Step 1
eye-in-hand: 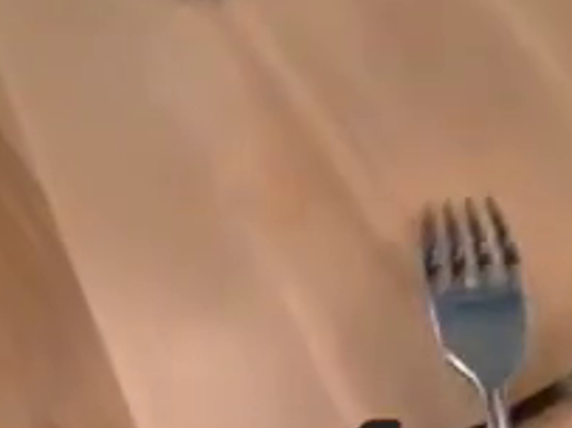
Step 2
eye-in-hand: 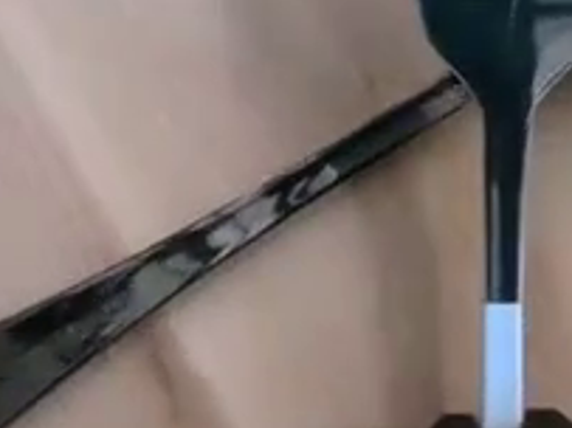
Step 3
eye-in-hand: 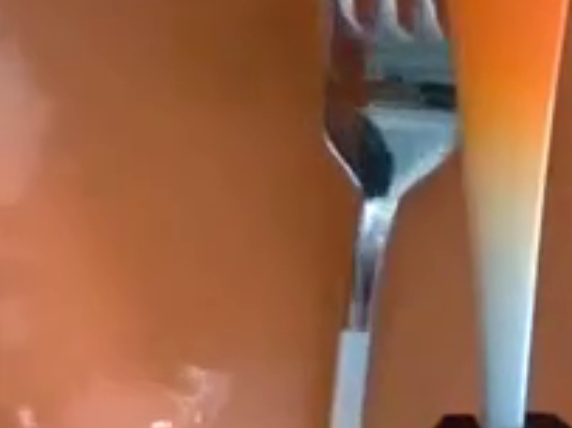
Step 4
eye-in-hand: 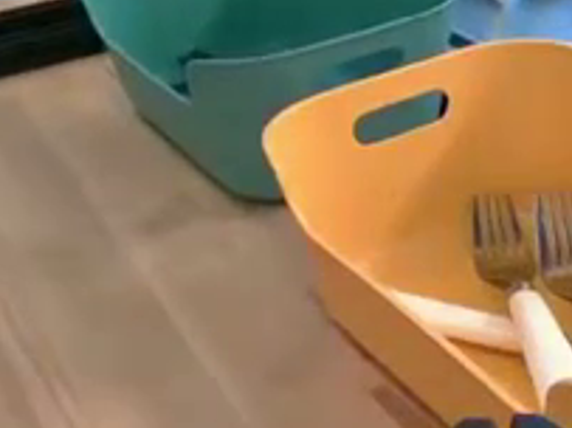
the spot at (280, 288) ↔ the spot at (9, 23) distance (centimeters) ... 38.5
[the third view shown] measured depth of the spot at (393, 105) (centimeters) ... 13.9
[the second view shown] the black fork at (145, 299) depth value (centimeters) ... 11.0
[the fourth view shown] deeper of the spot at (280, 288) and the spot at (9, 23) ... spot at (9, 23)
